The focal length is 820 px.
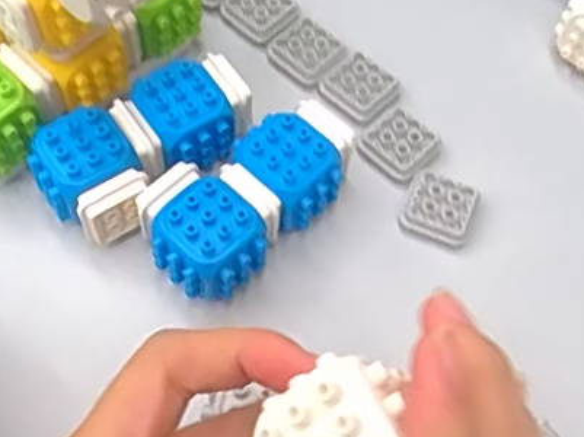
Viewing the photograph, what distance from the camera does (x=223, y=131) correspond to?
310mm

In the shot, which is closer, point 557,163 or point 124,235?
point 124,235

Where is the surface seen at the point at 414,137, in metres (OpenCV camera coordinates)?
(0.050, -0.033, 0.335)

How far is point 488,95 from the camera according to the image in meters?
0.36

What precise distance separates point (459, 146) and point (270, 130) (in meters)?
0.09

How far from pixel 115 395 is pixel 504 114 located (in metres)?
0.23

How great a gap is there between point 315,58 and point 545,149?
10.4 cm

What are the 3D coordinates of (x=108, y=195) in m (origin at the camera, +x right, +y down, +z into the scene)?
(-0.064, -0.008, 0.287)

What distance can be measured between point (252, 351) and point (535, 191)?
187 millimetres

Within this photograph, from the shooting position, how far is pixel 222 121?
30.6 cm

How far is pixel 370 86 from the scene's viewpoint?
0.34m

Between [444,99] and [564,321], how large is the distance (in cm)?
10.6

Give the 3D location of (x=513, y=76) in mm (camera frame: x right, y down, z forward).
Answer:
(98, -63, 364)

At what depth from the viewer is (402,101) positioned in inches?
13.67

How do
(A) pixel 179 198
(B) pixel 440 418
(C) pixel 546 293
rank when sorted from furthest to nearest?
(C) pixel 546 293 > (A) pixel 179 198 > (B) pixel 440 418

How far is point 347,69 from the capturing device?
0.35 m

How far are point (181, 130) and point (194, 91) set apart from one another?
0.64 inches

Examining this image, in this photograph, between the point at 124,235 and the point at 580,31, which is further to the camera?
the point at 580,31

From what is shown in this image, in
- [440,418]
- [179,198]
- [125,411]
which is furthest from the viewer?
[179,198]

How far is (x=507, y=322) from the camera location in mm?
310

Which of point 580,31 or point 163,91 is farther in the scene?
point 580,31

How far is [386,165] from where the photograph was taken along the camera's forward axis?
33.0 cm

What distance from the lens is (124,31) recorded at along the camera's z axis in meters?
0.32
